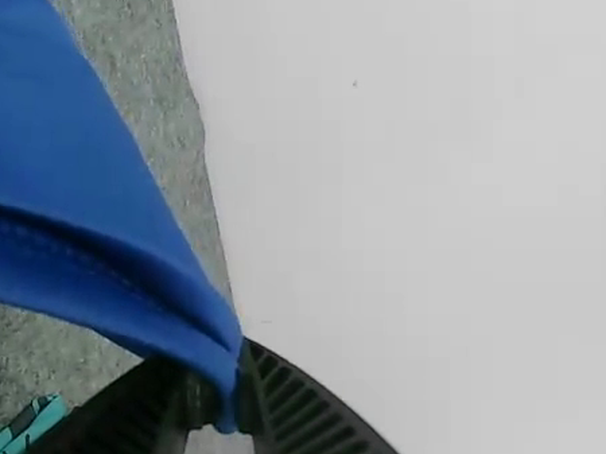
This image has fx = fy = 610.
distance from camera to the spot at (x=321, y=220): 52.7 centimeters
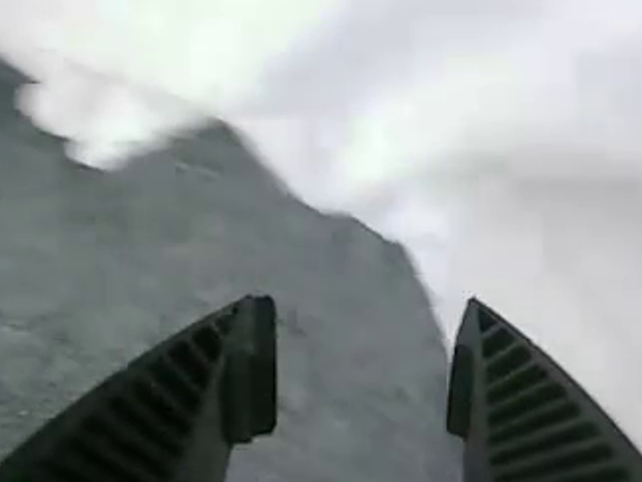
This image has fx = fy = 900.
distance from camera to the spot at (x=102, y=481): 9.5 centimeters
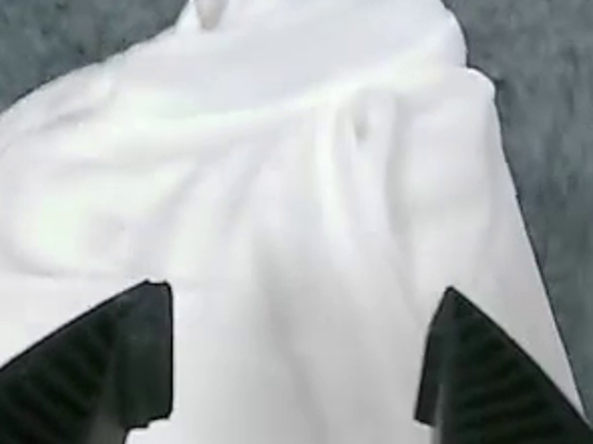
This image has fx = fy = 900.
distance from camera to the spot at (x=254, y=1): 18.8 centimeters
